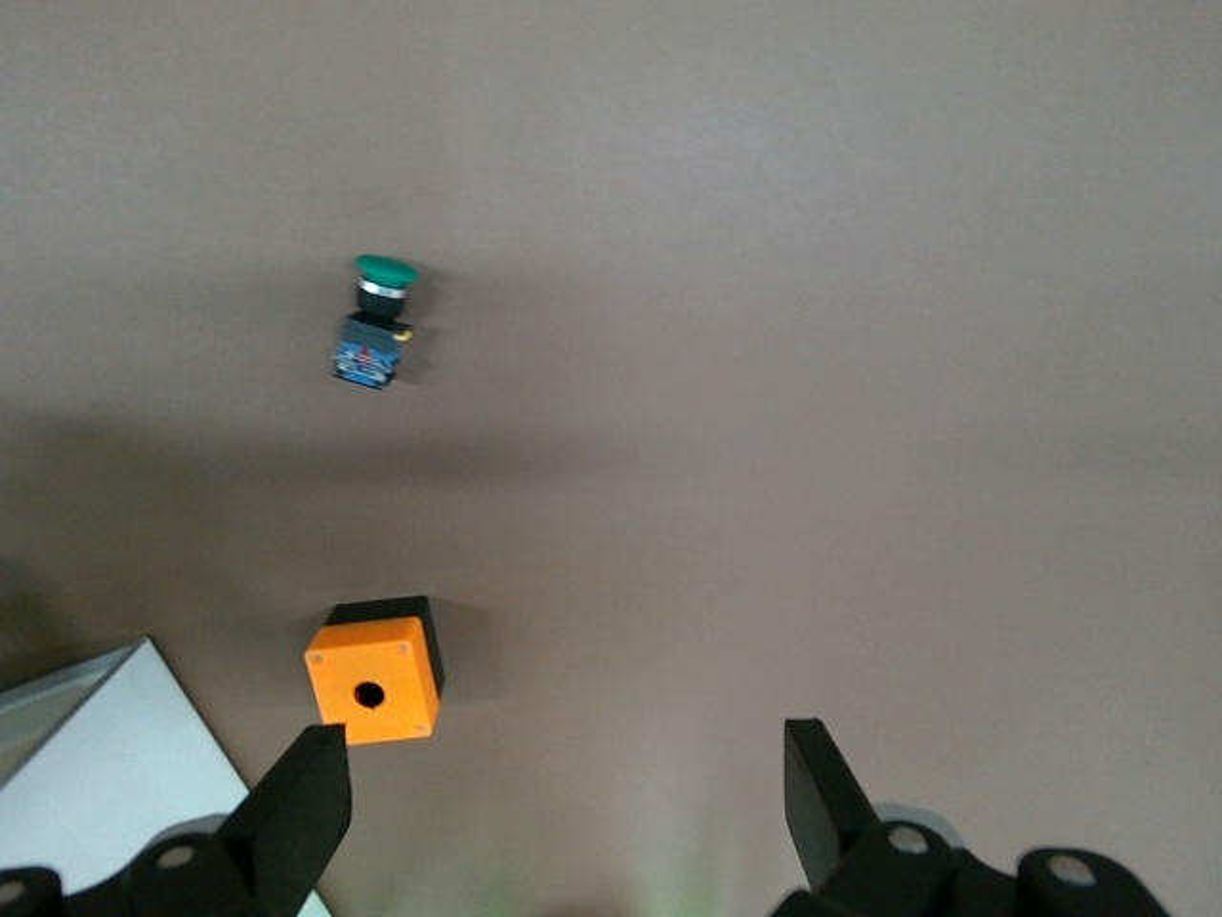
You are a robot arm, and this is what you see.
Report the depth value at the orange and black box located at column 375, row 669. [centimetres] 49.5 cm
